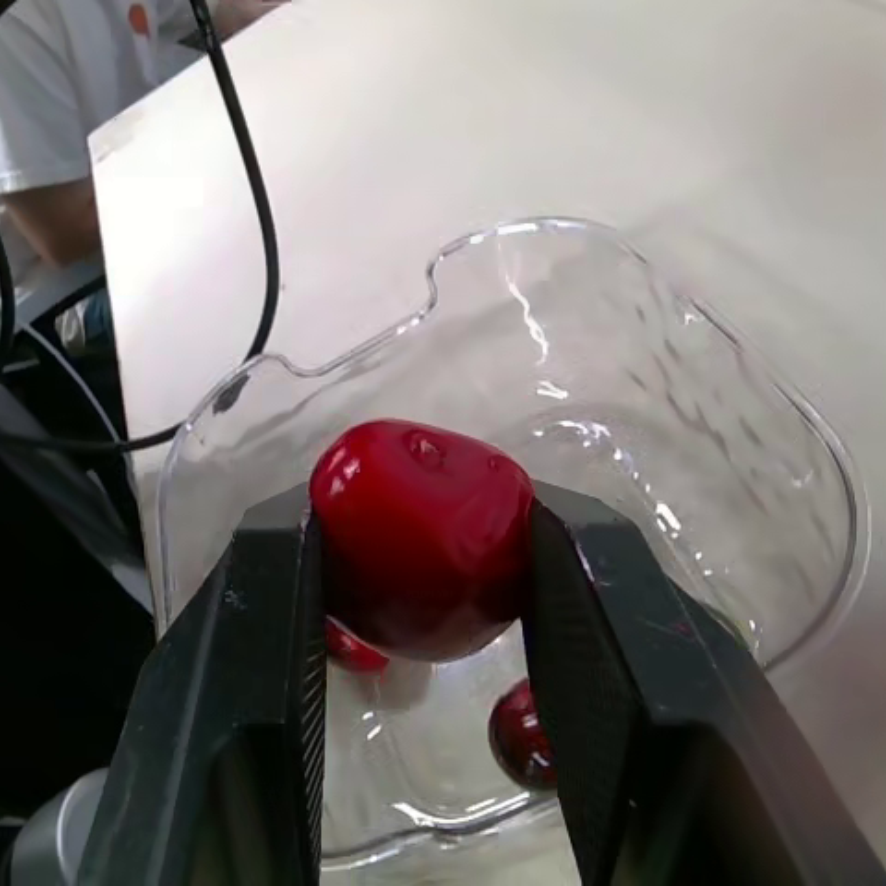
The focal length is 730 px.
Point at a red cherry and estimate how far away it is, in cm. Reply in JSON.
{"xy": [421, 508], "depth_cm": 8.0}
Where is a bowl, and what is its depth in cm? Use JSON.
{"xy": [549, 349], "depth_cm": 27.0}
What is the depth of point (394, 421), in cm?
8.9
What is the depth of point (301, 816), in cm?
6.2
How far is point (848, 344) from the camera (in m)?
0.22
